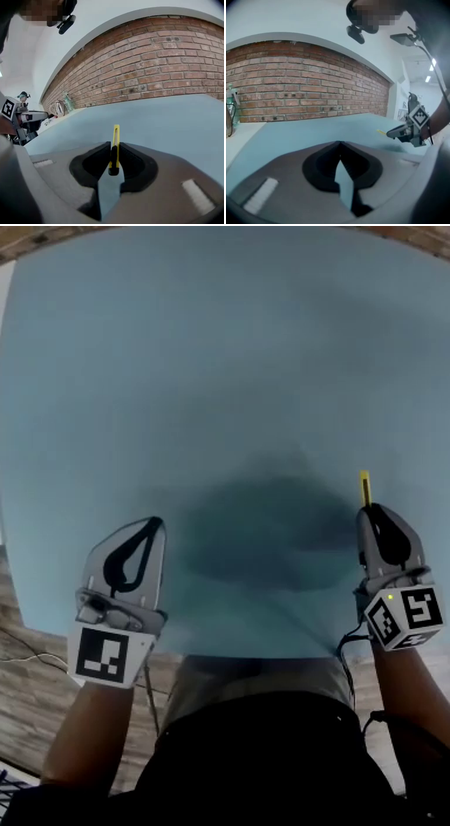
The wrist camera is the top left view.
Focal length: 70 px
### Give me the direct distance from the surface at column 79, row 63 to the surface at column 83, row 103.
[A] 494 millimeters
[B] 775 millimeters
[A]

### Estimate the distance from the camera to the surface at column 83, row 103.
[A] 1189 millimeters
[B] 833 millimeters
[B]

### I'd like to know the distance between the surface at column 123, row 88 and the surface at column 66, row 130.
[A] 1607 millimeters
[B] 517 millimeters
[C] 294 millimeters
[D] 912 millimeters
[B]

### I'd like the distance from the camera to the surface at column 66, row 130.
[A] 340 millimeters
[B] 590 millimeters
[A]

